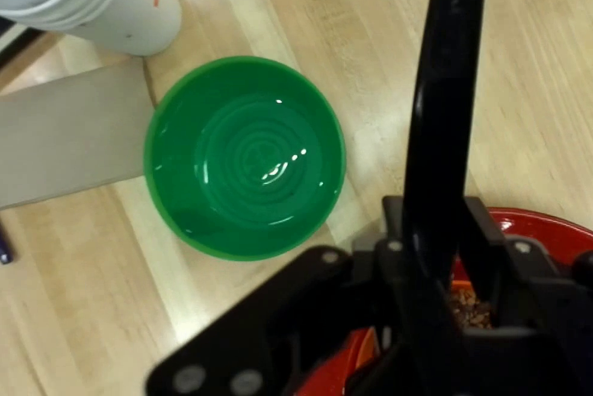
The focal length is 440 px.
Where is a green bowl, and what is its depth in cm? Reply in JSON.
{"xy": [246, 155], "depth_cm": 30.0}
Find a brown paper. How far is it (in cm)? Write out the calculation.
Pixel: (56, 134)
Edge pixels: (47, 83), (75, 191)
Span in the image = √((75 - 47)² + (191 - 83)²) = 112 px
Physical span ≈ 8.1 cm
Distance from the camera = focal length · physical span / span in the image = 440 · 8.1 / 112 = 31.8 cm
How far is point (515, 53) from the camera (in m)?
0.301
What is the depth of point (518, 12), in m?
0.301
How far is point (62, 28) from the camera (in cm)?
22.7
